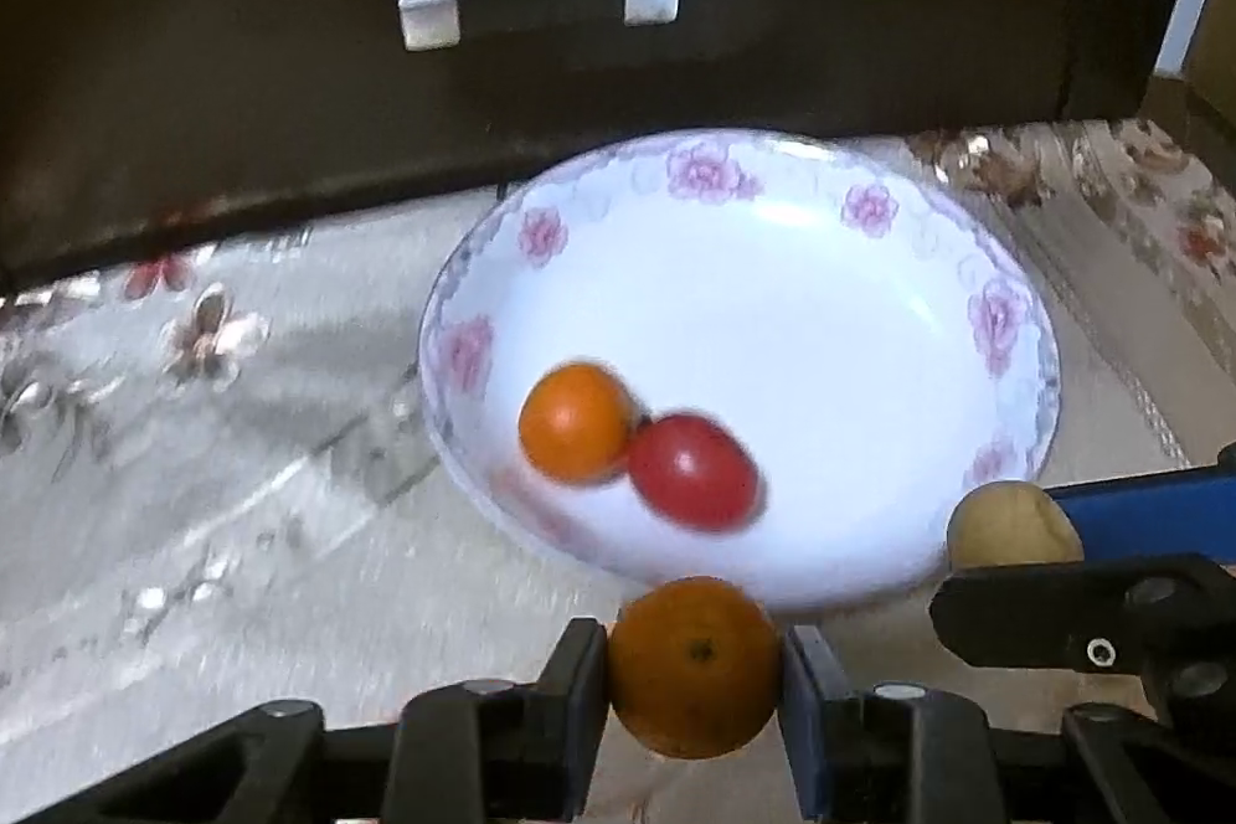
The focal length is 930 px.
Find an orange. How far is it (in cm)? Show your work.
Pixel: (693, 668)
Opposite edges: (694, 577), (694, 760)
Apparent size = 760 - 577 = 183 px
Physical size ~ 2.9 cm
Distance = focal length * physical size / apparent size = 930 * 2.9 / 183 = 14.7 cm
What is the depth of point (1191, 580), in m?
0.12
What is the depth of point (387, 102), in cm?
29.6
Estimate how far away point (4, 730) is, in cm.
19.3
